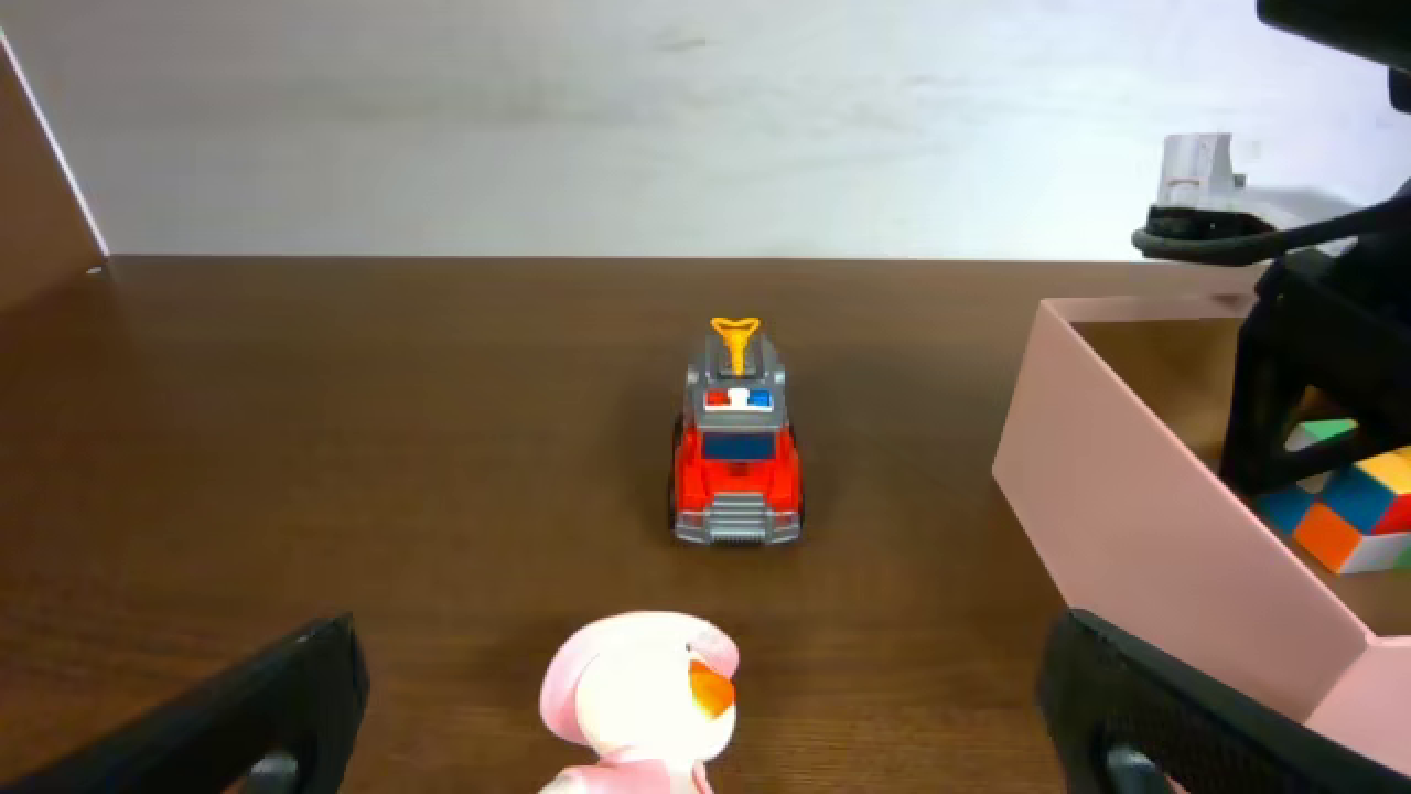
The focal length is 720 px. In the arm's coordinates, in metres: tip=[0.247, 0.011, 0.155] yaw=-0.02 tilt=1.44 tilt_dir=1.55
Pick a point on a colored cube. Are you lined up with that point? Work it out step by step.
Colored cube: at (1354, 552)
Spot straight below the gripper: below the picture
Error right in the picture: about 0.273 m
Error up in the picture: about 0.153 m
Picture right, in the arm's axes = (cos(yaw), sin(yaw)) = (cos(-0.02), sin(-0.02)) = (1.000, -0.020)
Picture up, in the arm's axes = (-sin(yaw), cos(yaw)) = (0.020, 1.000)
Move = error right * picture right + error up * picture up = 0.273 * (1.000, -0.020) + 0.153 * (0.020, 1.000) = (0.276, 0.148) m
New position = tip + move = (0.247, 0.011) + (0.276, 0.148) = (0.523, 0.159) m
Length of the move = sqrt(0.276^2 + 0.148^2) = 0.313 m
Lined up (within 0.02 m)? 0.313 >= 0.02, so no
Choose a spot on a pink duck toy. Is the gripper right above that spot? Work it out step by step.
Pink duck toy: at (640, 691)
Spot straight below the gripper: below the picture
Error right in the picture: about -0.021 m
Error up in the picture: about 0.079 m
Picture right, in the arm's axes = (cos(yaw), sin(yaw)) = (cos(-0.02), sin(-0.02)) = (1.000, -0.020)
Picture up, in the arm's axes = (-sin(yaw), cos(yaw)) = (0.020, 1.000)
Move = error right * picture right + error up * picture up = -0.021 * (1.000, -0.020) + 0.079 * (0.020, 1.000) = (-0.019, 0.079) m
New position = tip + move = (0.247, 0.011) + (-0.019, 0.079) = (0.228, 0.090) m
Length of the move = sqrt((-0.019)^2 + 0.079^2) = 0.081 m
Lined up (within 0.02 m)? 0.081 >= 0.02, so no
